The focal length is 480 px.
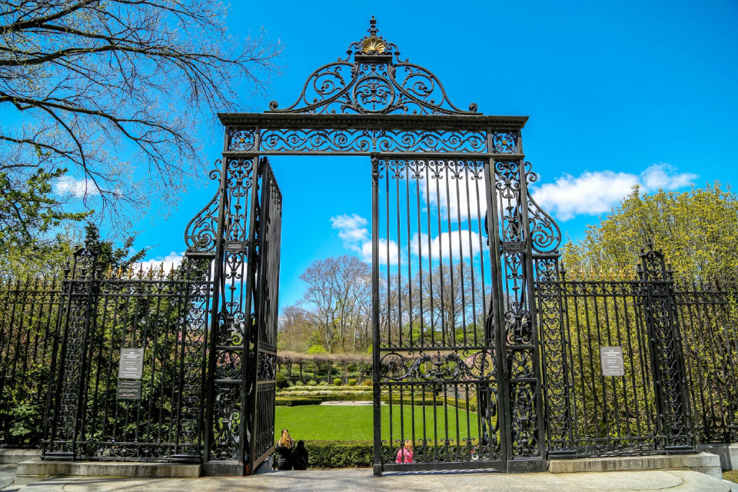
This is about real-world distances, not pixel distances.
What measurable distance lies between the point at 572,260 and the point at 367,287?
19316 mm

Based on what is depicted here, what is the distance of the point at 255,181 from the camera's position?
6.44m

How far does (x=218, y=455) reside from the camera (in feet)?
19.0

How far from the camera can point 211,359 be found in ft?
19.6

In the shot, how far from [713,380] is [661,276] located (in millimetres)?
3723

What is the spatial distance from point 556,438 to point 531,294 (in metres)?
1.79

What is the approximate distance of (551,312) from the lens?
6254 millimetres

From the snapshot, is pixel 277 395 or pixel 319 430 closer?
pixel 319 430

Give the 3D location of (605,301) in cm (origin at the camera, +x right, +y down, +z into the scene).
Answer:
(313, 74, 641)

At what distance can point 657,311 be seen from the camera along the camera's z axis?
6.51 m

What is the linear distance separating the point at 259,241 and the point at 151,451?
2.92 meters

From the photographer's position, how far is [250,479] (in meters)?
5.55

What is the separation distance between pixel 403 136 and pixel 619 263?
1348 cm

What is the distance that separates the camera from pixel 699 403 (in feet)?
30.0

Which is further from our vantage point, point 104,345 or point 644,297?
point 104,345

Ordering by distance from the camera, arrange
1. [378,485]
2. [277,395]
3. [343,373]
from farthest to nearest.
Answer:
1. [343,373]
2. [277,395]
3. [378,485]

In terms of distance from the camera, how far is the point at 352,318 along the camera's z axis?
1361 inches

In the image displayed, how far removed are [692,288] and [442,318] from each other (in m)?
4.58

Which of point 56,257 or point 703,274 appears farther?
point 703,274

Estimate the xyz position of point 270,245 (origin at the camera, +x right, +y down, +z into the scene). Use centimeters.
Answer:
(-144, -1, 708)

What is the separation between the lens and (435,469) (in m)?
5.71

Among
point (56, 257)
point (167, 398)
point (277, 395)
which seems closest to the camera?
point (167, 398)

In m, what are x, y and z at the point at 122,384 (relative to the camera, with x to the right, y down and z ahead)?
(-2.98, 1.68, 5.86)
